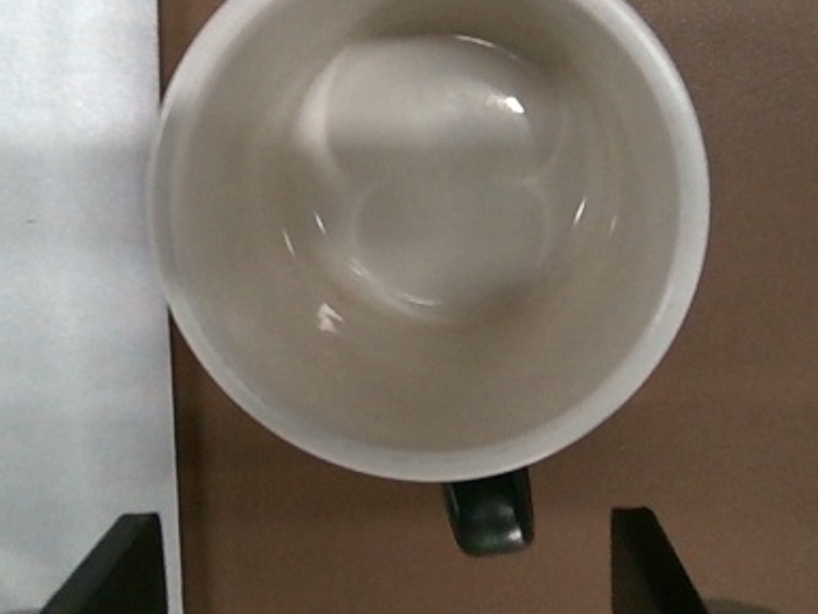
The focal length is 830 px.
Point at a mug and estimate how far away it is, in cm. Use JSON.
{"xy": [430, 205], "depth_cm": 22.1}
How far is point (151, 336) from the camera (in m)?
0.23
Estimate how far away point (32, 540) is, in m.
0.25
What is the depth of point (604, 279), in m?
0.19
